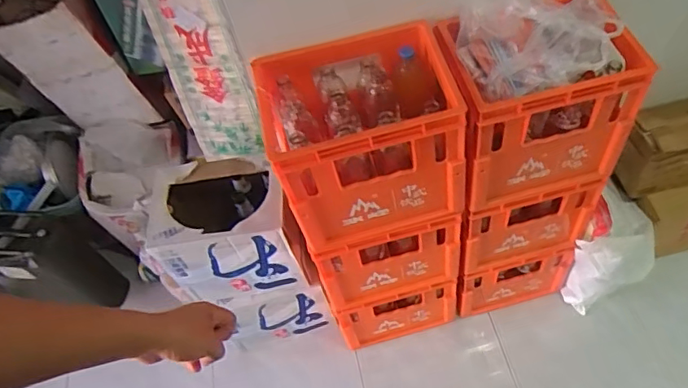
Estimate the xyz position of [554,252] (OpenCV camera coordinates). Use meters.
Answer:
(0.534, 0.148, 1.275)

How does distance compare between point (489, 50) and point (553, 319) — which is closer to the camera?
point (489, 50)

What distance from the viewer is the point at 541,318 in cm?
144.1

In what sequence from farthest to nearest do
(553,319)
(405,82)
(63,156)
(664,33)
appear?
(63,156) → (553,319) → (664,33) → (405,82)

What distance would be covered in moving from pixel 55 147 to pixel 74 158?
70mm

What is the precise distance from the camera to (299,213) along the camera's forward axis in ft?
3.122

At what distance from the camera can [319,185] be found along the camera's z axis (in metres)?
0.918

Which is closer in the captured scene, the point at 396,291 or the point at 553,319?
the point at 396,291

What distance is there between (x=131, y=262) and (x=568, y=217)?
135.8 cm

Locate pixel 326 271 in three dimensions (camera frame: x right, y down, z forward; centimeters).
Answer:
(-3.0, 16.6, 113.5)

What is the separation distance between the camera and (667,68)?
1.226m

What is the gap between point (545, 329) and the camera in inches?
56.17

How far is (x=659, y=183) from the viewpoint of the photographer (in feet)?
4.412

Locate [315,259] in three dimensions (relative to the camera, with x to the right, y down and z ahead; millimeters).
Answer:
(-51, 133, 1075)

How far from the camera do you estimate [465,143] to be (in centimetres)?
90.3

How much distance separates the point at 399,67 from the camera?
37.61 inches

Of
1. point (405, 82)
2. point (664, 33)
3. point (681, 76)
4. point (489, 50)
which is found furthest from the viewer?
point (681, 76)

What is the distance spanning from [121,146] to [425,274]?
0.957 metres

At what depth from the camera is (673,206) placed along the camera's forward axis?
4.418 ft

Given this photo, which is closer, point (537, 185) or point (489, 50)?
point (489, 50)

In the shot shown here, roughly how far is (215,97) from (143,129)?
1.174ft

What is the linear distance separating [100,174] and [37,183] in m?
0.172

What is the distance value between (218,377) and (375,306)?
0.513m
